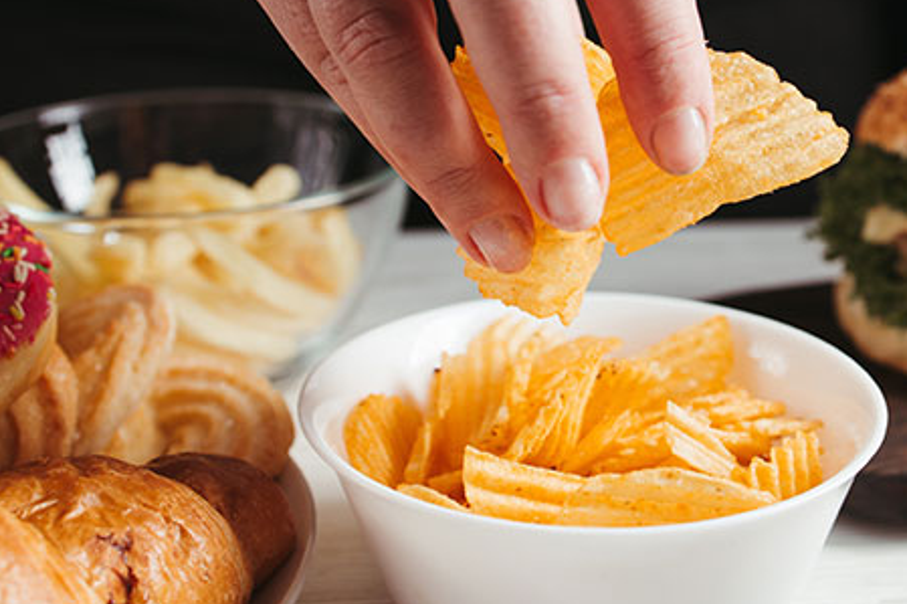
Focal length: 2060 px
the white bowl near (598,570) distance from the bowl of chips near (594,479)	2 centimeters
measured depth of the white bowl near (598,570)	39 centimeters
